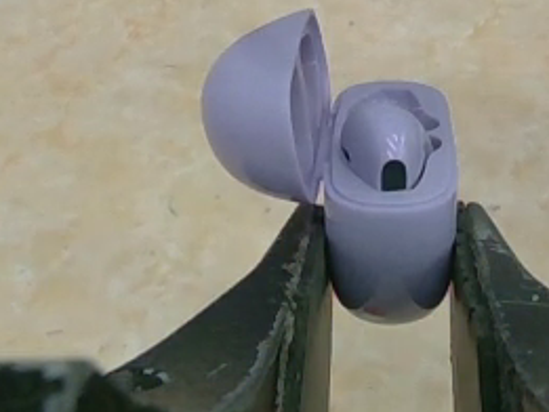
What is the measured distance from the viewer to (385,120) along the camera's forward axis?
11.9cm

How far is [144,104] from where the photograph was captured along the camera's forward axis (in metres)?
0.61

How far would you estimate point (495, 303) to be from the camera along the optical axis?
95 millimetres

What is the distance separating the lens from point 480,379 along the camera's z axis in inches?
3.64

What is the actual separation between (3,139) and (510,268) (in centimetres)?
53.6

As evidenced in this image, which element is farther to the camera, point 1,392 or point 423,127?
point 423,127

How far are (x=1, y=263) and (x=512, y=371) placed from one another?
447 mm

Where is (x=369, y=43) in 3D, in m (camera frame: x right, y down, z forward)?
(0.075, -0.128, 0.635)

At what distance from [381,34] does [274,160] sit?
551mm

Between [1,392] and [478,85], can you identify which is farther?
[478,85]

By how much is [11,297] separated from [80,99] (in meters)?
0.20

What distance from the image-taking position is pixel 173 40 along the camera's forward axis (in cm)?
67.9

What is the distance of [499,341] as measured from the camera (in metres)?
0.09

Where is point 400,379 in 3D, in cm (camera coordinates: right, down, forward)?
(5.9, 8.0, 38.6)

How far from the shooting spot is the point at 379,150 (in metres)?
0.12

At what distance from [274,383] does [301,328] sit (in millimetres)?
18

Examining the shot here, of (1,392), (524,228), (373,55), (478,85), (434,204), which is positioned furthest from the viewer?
(373,55)

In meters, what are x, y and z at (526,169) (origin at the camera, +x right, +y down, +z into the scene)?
(0.154, -0.022, 0.488)

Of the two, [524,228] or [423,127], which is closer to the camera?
[423,127]

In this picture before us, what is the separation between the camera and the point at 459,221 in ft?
0.41

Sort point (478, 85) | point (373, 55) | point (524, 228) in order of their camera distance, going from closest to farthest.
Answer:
point (524, 228) → point (478, 85) → point (373, 55)

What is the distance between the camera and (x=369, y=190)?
118mm

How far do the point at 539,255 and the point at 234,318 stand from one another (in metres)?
0.37
